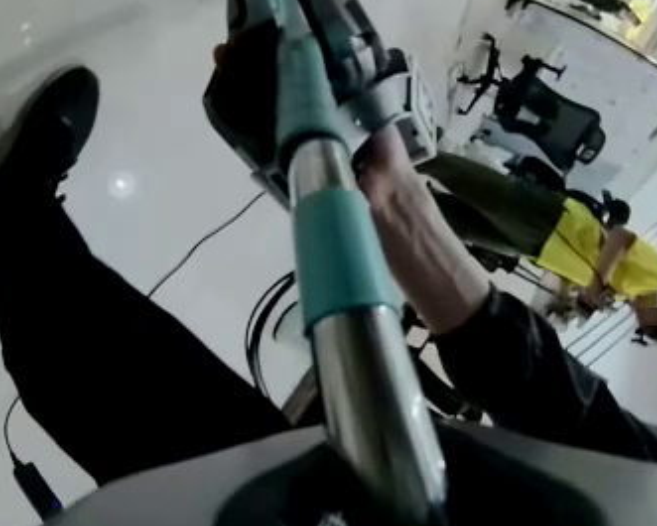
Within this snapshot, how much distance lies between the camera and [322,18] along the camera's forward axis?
0.505 feet

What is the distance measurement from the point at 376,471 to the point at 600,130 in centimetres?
222.6

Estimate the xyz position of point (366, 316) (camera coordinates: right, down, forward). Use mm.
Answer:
(11, 16, 87)

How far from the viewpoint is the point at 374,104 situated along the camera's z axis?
16.7 centimetres

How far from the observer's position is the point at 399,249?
0.193m

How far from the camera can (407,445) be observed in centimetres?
7.0

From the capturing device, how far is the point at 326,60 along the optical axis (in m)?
0.165

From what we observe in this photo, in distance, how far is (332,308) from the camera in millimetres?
89

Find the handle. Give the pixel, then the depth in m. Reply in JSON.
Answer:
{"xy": [352, 356], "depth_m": 0.082}

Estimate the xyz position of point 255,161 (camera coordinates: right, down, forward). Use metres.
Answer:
(-0.041, -0.055, 0.163)

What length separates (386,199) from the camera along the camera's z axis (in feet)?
0.624

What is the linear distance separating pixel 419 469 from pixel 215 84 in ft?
0.698

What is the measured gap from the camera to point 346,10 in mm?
156

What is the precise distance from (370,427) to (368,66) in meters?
0.196

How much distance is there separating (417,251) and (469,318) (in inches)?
2.47
